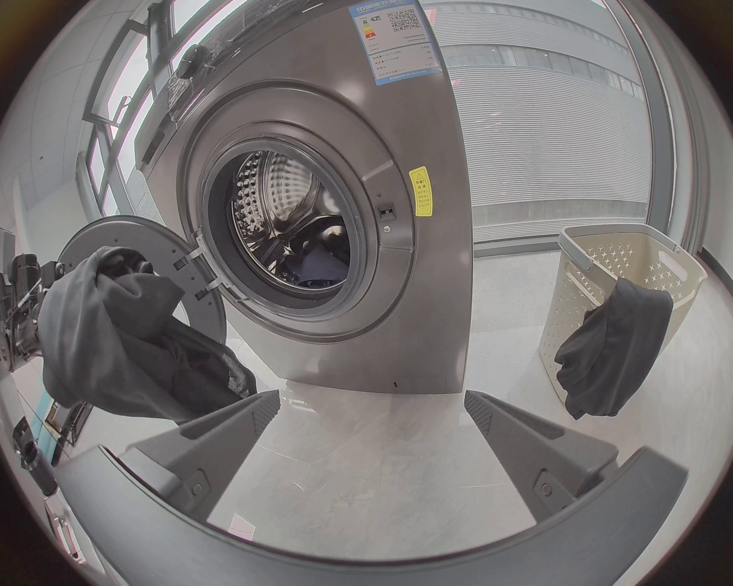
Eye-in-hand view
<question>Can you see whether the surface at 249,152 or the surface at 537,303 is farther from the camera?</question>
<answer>surface at 537,303</answer>
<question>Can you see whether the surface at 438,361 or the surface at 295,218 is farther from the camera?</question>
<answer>surface at 295,218</answer>
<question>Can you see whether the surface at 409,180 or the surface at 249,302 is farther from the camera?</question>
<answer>surface at 249,302</answer>
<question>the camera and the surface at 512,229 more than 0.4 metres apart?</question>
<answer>Yes.</answer>
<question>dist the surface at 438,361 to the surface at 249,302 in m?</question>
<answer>0.429</answer>
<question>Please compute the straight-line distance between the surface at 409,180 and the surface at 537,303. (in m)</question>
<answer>0.682</answer>
